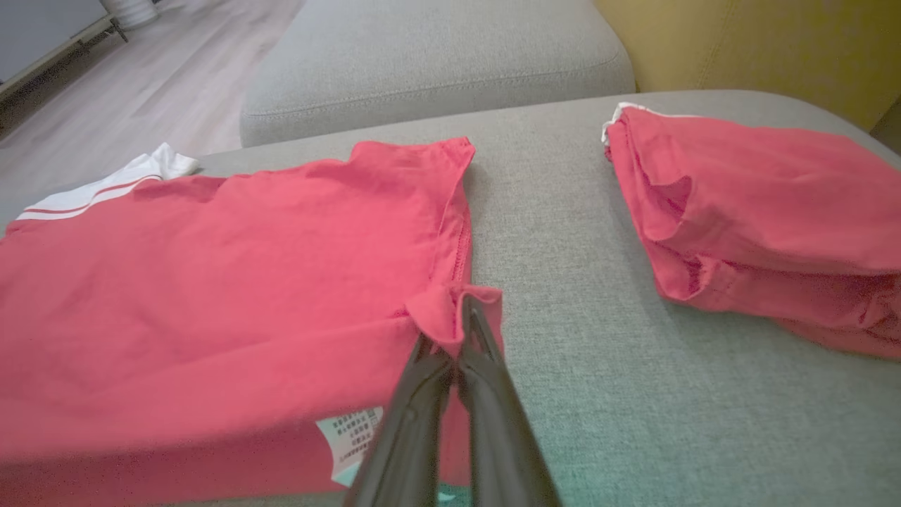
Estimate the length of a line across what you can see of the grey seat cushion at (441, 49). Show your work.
Physical size ≈ 49.8 cm
Opposite edges: (254, 76), (608, 26)
Apparent size = √((608 - 254)² + (76 - 26)²) = 358 px
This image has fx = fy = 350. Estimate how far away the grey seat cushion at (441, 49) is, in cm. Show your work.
Distance from the camera = focal length × physical size / apparent size = 350 × 49.8 / 358 = 48.7 cm
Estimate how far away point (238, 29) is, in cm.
182.5
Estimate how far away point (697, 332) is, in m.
0.156
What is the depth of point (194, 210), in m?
0.237
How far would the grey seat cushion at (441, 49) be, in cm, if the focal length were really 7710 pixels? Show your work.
Distance from the camera = focal length × physical size / apparent size = 7710 × 49.8 / 358 = 1072.5 cm
